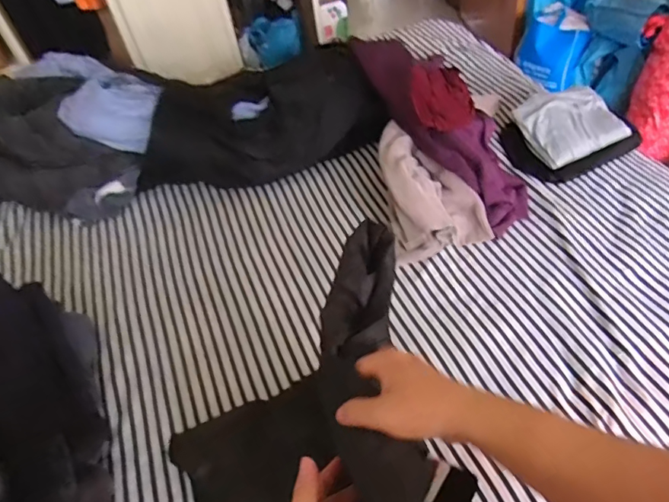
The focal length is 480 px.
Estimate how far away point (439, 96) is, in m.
0.98
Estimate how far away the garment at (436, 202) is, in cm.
98.2
